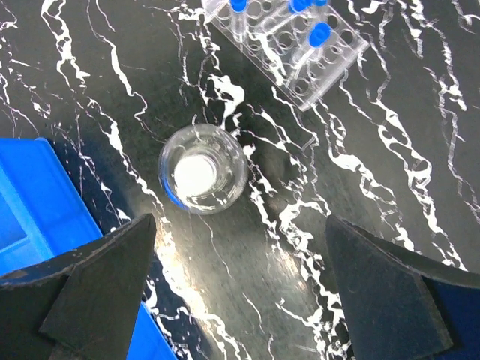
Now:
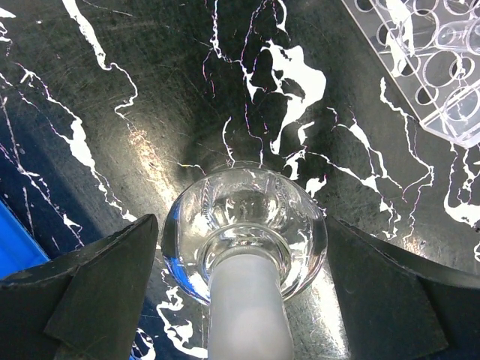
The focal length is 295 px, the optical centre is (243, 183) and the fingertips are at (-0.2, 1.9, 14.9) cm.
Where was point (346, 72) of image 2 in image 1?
[253, 86]
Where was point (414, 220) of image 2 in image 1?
[315, 169]
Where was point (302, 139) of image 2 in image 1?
[236, 123]
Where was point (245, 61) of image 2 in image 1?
[201, 85]
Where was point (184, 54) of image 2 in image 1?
[170, 84]
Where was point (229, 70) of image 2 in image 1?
[193, 90]
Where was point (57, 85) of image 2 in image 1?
[105, 105]
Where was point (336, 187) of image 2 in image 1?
[262, 151]
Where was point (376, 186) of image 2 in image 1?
[286, 148]
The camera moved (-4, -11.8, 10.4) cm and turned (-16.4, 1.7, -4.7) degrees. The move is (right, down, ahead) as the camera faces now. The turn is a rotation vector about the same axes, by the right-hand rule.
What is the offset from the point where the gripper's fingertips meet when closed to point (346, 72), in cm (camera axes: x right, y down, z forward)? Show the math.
Same point in image 1: (253, 86)
Lens distortion: small
Without the rotation = (253, 86) rotated by (16.4, -1.7, 4.7) degrees = (258, -19)
Parallax in y = -19 - 72 = -91 px
Pixels from centre = -19 - 183 = -202 px
Depth = (focal length * move down - pixels from centre * move ahead) / parallax = (295 * (-11.8) - (-202) * 10.4) / (-91) = (-3481 - (-2100.8)) / (-91) = -1380.2 / (-91) = 15.2 cm
Right of the camera = (x - centre x) * depth / focal length = (346 - 243) * 15.2 / 295 = 5.3 cm
Down from the camera = (y - centre y) * depth / focal length = (72 - 183) * 15.2 / 295 = -5.7 cm
Offset = (right, down, depth) - fingertips = (5.3, -5.7, 15.2) - (-0.2, 1.9, 14.9) = (5.5, -7.6, 0.3) cm
Is that point where the fingertips would close? no
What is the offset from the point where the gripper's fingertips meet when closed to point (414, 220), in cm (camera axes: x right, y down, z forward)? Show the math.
Same point in image 1: (315, 169)
Lens distortion: small
Without the rotation = (315, 169) rotated by (16.4, -1.7, 4.7) degrees = (314, 87)
Parallax in y = 87 - 220 = -133 px
Pixels from centre = 87 - 183 = -96 px
Depth = (focal length * move down - pixels from centre * move ahead) / parallax = (295 * (-11.8) - (-96) * 10.4) / (-133) = (-3481 - (-998.4)) / (-133) = -2482.6 / (-133) = 18.7 cm
Right of the camera = (x - centre x) * depth / focal length = (414 - 243) * 18.7 / 295 = 10.8 cm
Down from the camera = (y - centre y) * depth / focal length = (220 - 183) * 18.7 / 295 = 2.3 cm
Offset = (right, down, depth) - fingertips = (10.8, 2.3, 18.7) - (-0.2, 1.9, 14.9) = (11.0, 0.4, 3.8) cm
Is that point where the fingertips would close? no
